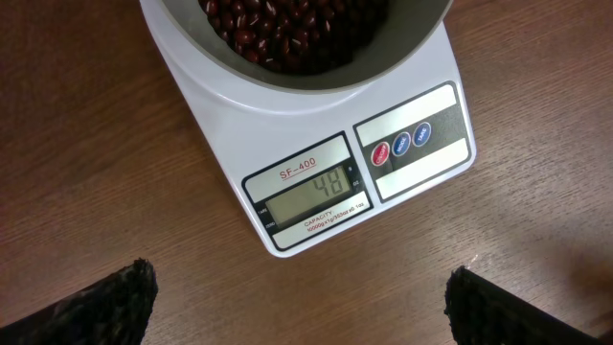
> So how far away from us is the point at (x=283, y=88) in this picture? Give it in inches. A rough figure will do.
It's roughly 4 in from the lens.
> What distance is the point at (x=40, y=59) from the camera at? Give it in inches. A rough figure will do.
Roughly 7 in.
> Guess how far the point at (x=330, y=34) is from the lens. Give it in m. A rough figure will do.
0.15 m from the camera.
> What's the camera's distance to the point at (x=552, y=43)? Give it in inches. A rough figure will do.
Maybe 8 in.
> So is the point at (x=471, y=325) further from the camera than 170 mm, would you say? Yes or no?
no
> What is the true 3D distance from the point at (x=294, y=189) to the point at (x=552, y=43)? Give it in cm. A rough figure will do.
Around 21 cm, point to point.
